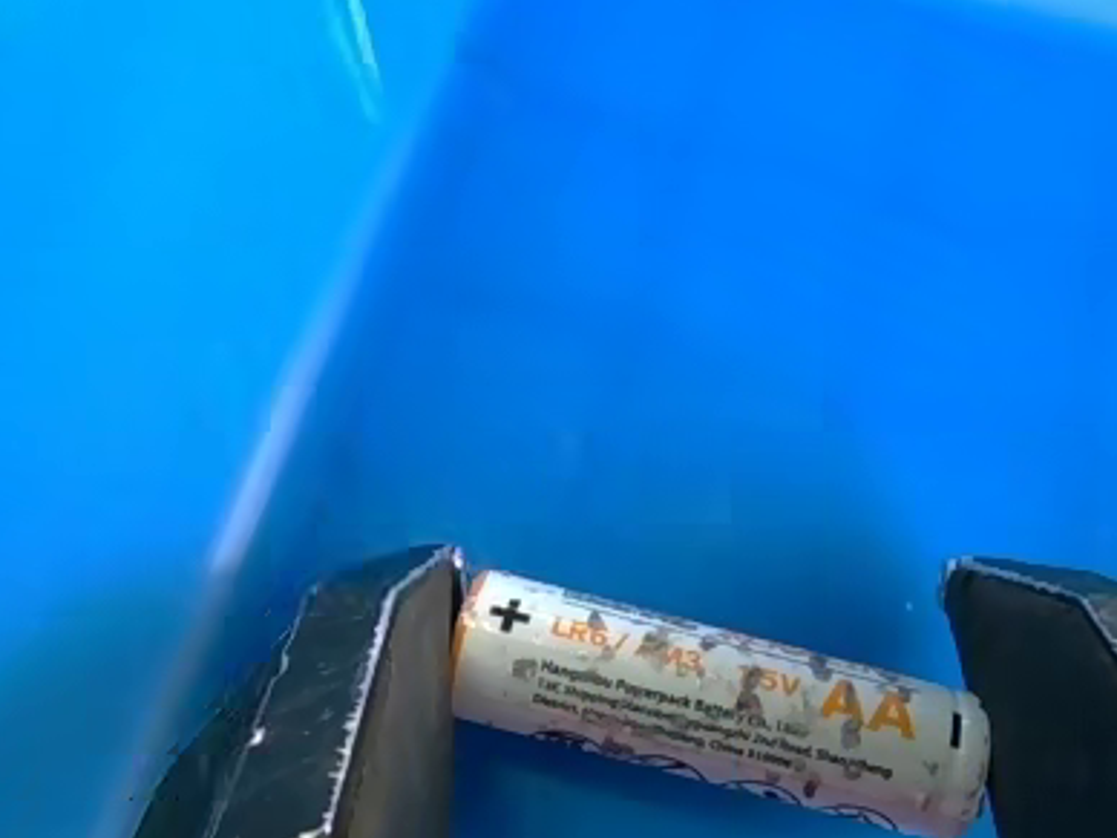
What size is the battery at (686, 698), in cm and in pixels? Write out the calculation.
Physical span ≈ 4.8 cm
Edge pixels: (455, 638), (982, 775)
Span in the image = √((982 − 455)² + (775 − 638)²) = 545 px
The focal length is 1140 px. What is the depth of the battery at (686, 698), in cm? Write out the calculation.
Depth = focal length × physical span / span in the image = 1140 × 4.8 / 545 = 10.0 cm
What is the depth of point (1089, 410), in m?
0.128
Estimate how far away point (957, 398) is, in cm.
12.7
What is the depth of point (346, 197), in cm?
12.4
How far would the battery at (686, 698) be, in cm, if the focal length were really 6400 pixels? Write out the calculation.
Depth = focal length × physical span / span in the image = 6400 × 4.8 / 545 = 56.4 cm
